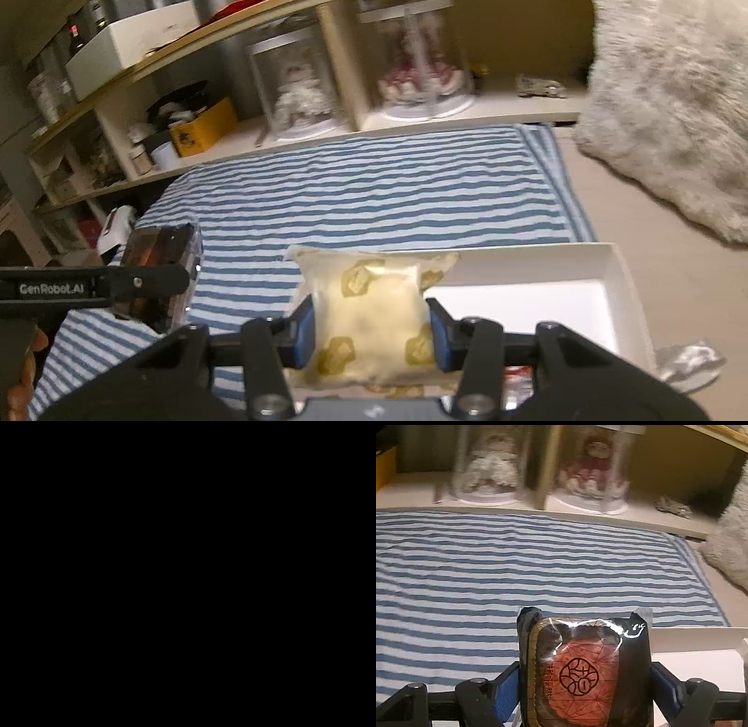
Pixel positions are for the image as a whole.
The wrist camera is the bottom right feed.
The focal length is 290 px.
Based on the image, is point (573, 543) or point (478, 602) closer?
point (478, 602)

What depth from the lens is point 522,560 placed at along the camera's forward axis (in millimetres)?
475

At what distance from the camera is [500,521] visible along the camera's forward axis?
1.805 feet

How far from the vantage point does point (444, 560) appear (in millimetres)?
439

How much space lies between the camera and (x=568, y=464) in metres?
0.644

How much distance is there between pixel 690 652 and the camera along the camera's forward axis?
39.7 cm

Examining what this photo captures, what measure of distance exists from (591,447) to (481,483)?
0.265 metres

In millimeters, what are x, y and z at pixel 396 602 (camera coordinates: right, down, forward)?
(-235, 31, 356)

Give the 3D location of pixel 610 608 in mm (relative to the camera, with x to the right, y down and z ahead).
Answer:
(74, 49, 434)

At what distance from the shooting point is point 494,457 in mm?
559

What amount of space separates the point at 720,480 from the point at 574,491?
0.577 m

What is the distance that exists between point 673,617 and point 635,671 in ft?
1.145

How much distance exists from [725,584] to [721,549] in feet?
0.269

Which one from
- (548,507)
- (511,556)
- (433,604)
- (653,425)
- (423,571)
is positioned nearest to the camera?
(433,604)

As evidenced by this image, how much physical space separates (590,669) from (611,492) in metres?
0.559

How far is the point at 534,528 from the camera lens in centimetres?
55.3

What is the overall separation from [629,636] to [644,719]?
43mm

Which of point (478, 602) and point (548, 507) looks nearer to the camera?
point (478, 602)

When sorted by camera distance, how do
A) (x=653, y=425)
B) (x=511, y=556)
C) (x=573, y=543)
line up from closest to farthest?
(x=511, y=556) < (x=573, y=543) < (x=653, y=425)

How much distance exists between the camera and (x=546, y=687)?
0.121m

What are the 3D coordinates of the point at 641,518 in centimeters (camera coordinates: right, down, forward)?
(19.0, -14.2, 66.7)

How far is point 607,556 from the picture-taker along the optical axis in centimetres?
52.9

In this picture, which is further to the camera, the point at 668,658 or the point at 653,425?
the point at 653,425
